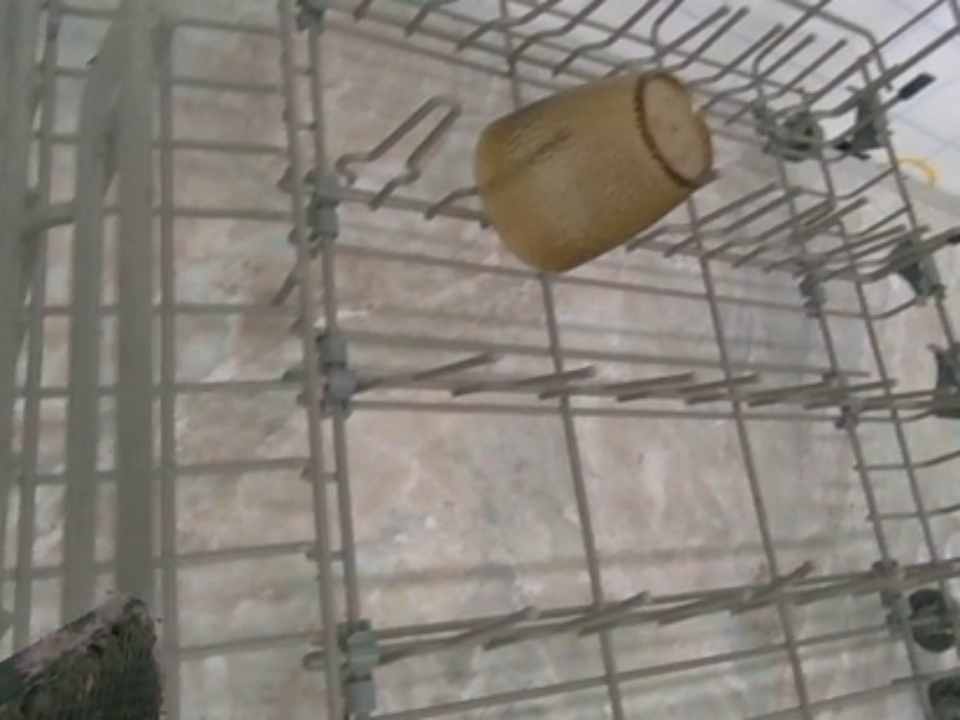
fingertips to the rack near [586, 576], forward component along the tool axis only? Round it.
26 centimetres or so.
